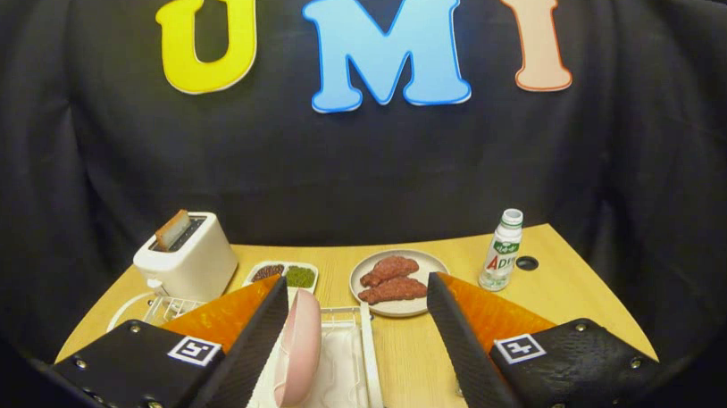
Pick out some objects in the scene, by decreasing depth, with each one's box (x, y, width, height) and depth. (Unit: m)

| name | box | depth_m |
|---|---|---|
| white plate | [350, 248, 99, 69] | 0.580 |
| brown meat piece | [360, 255, 59, 32] | 0.565 |
| brown meat piece | [358, 277, 69, 27] | 0.506 |
| bread slice | [155, 209, 36, 42] | 0.490 |
| white toaster | [134, 211, 104, 91] | 0.449 |
| white bottle | [479, 209, 43, 82] | 0.438 |
| white wire rack | [143, 296, 60, 31] | 0.400 |

